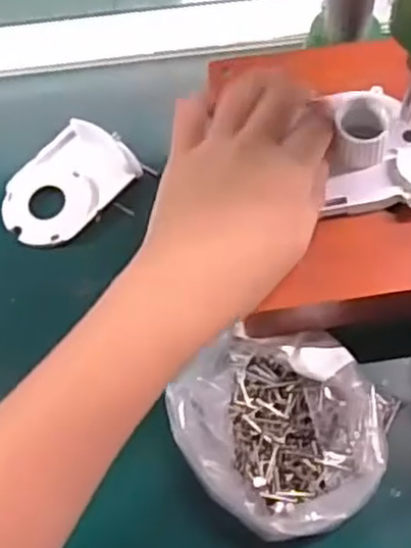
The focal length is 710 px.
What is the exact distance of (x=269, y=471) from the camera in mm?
366

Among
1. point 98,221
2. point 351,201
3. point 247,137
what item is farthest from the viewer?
point 98,221

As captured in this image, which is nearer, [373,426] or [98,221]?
[373,426]

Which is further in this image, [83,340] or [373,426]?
[373,426]

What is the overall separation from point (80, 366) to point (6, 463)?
45mm

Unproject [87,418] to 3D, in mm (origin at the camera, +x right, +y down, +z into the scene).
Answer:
(-48, 59, 299)

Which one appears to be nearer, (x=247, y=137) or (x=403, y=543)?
(x=247, y=137)

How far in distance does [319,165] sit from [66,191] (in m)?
0.183

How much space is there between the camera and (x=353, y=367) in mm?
371

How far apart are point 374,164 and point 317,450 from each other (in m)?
0.146

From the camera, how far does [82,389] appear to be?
0.300 m

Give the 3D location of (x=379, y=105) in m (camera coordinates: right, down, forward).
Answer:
(0.084, -0.081, 0.335)

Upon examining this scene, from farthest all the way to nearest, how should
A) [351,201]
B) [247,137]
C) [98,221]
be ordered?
[98,221]
[351,201]
[247,137]

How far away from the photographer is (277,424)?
14.92 inches

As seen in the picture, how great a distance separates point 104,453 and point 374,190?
0.573 feet

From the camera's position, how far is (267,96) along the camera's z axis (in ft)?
1.073

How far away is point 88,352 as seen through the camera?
0.995ft

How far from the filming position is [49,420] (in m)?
0.294

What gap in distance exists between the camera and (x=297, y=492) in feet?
1.183

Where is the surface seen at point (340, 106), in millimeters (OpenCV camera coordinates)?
(65, -81, 339)

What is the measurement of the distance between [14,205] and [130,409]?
0.617 feet

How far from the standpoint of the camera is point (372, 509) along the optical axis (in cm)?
36.8

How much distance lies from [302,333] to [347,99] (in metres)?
0.123
